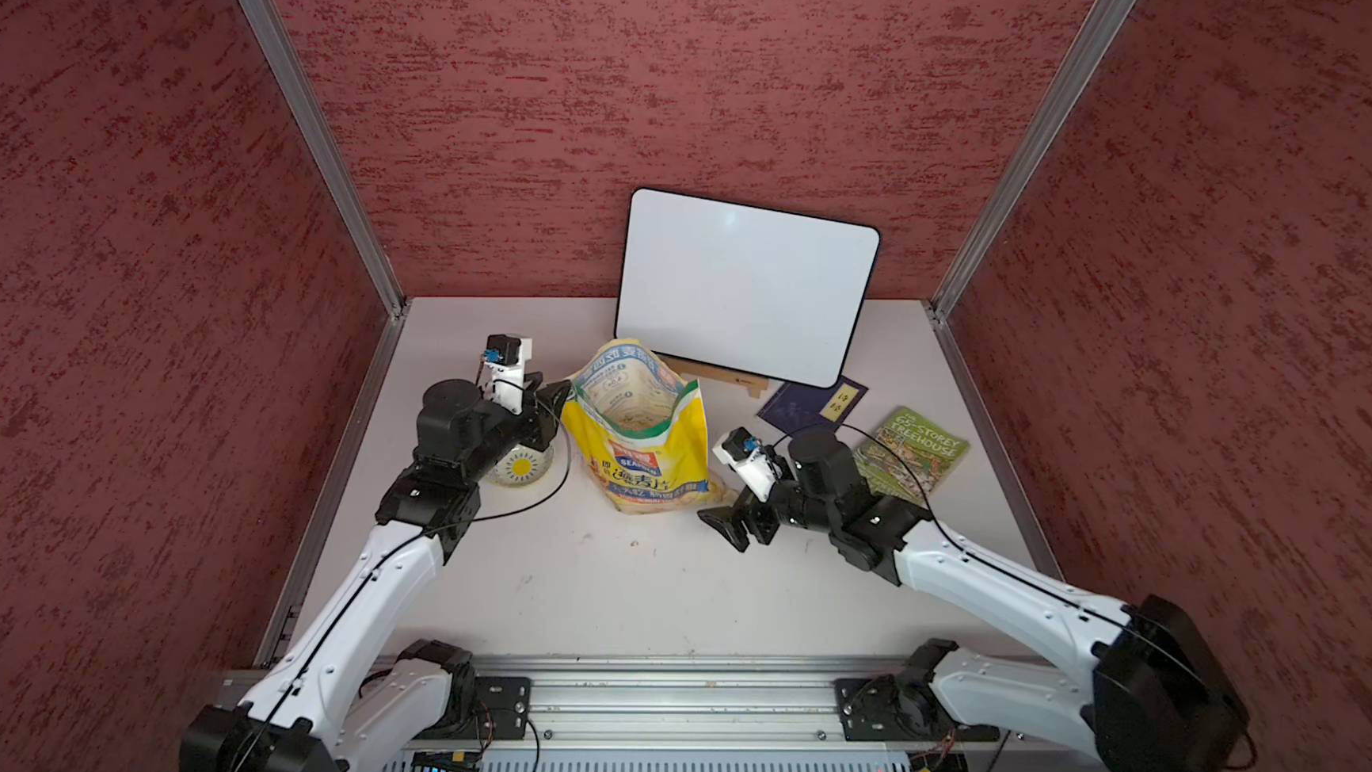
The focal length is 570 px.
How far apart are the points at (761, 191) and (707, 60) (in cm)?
26.3
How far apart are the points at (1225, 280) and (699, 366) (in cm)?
70.6
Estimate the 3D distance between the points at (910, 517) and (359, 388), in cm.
100.6
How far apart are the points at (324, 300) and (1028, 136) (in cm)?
123.3
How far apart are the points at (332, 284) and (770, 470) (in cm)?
83.4
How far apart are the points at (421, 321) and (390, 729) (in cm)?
83.6
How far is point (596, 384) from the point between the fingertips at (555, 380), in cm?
8.1
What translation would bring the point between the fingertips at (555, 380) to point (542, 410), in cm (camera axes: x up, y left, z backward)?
-3.1, 0.0, 10.1
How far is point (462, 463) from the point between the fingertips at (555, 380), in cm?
21.8
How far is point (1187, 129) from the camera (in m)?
0.716
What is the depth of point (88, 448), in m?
0.577
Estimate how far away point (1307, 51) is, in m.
0.587
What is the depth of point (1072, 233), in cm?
90.3
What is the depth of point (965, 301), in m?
1.204
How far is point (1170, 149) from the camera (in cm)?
74.0
